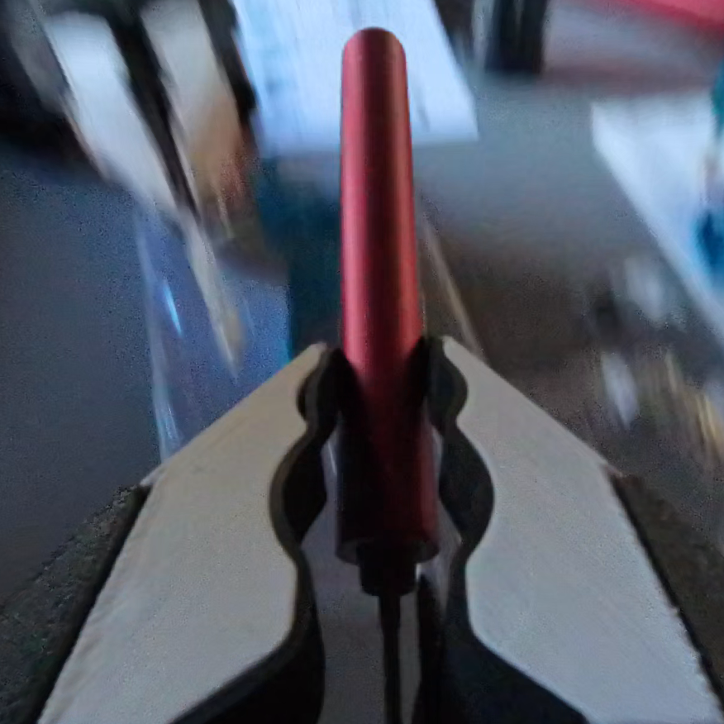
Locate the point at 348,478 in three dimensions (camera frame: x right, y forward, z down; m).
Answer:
(-0.002, 0.133, 0.024)

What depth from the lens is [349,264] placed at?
15.8 centimetres

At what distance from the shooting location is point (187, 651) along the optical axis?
0.069 metres

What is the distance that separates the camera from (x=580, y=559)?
0.257ft

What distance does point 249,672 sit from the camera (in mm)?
66

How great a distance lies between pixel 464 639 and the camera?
2.72 inches

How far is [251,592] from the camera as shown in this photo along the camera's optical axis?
76 millimetres

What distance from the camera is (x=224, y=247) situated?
41.6cm

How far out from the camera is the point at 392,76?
18.0 cm

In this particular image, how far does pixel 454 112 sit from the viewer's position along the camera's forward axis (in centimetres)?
50.4
